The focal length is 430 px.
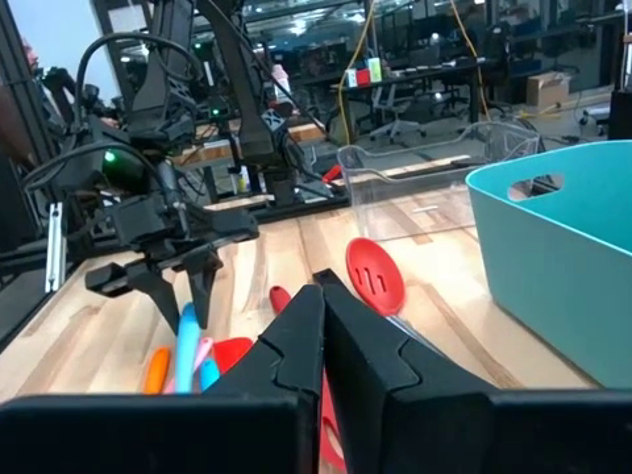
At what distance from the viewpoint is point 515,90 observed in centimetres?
426.0

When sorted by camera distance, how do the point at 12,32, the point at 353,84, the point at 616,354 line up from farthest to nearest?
the point at 353,84 > the point at 12,32 > the point at 616,354

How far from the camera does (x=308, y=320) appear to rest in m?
0.082

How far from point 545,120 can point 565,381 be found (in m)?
4.491

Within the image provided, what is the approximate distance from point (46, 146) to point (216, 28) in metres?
0.329

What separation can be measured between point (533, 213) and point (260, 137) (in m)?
0.478

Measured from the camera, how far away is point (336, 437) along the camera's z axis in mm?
291

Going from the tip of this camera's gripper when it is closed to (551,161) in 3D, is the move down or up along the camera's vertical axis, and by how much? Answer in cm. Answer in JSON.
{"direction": "up", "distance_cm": 9.2}

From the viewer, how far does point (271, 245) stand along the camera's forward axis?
2.107ft

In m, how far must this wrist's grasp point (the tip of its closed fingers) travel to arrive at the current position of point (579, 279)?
0.237

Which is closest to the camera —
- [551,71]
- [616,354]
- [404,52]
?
[616,354]

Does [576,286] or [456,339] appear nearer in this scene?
[576,286]

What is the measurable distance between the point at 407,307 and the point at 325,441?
18.3 cm

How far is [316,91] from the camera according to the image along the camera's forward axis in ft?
12.058

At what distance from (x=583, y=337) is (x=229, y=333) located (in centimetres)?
30.7

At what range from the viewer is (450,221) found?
60.8 cm

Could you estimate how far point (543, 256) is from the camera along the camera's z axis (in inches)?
12.20

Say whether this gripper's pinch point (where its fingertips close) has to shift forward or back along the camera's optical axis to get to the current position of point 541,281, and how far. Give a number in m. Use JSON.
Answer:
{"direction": "forward", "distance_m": 0.215}

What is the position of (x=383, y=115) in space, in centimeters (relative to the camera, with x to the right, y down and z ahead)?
(62.9, -114.3, 405.8)

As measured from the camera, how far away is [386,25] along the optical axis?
3648mm

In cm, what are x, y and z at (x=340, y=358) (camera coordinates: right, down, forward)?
(0.5, 2.4, 8.6)

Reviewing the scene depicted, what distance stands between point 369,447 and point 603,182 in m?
0.454

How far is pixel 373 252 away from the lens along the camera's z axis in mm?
470

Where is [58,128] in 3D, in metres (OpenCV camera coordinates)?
(-0.404, -0.170, 0.643)

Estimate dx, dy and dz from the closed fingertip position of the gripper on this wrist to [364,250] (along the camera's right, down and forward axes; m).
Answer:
(0.047, -0.004, 0.356)

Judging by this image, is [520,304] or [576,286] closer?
[576,286]

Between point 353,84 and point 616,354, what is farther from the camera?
point 353,84
